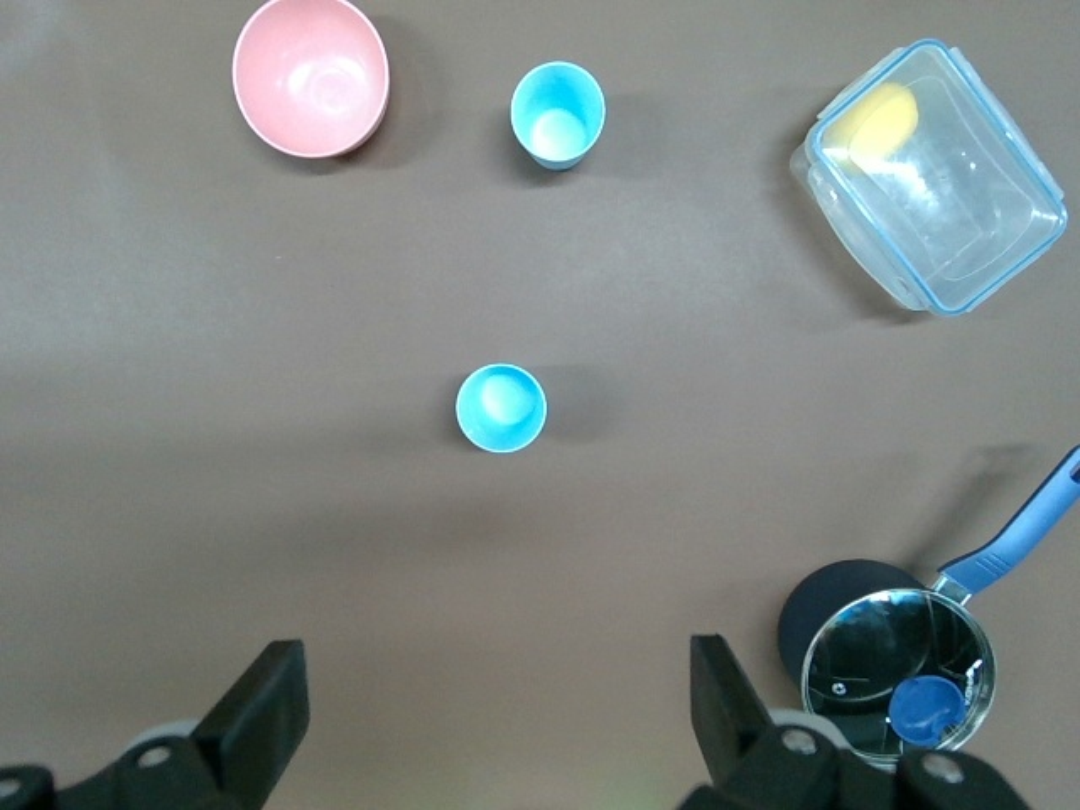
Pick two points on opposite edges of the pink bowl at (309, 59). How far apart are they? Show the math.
True size: about 13.3 cm
Opposite edges: (233, 79), (388, 79)
Size in pixels = 388 - 233 = 155 px
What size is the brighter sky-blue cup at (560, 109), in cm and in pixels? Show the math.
True size: about 8.0 cm
Opposite edges: (524, 146), (592, 78)
Size in pixels = sqrt((592 - 524)^2 + (146 - 78)^2) = 96 px
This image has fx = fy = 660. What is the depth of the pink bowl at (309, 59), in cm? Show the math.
Depth = focal length * true size / size in pixels = 660 * 13.3 / 155 = 56.6 cm
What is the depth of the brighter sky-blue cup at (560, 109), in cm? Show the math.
Depth = focal length * true size / size in pixels = 660 * 8.0 / 96 = 55.0 cm
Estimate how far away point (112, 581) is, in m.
0.680
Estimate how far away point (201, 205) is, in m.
0.625
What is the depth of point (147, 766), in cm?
10.0
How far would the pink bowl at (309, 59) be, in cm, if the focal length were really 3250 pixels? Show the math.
Depth = focal length * true size / size in pixels = 3250 * 13.3 / 155 = 278.9 cm
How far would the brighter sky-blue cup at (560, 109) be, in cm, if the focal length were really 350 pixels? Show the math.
Depth = focal length * true size / size in pixels = 350 * 8.0 / 96 = 29.2 cm
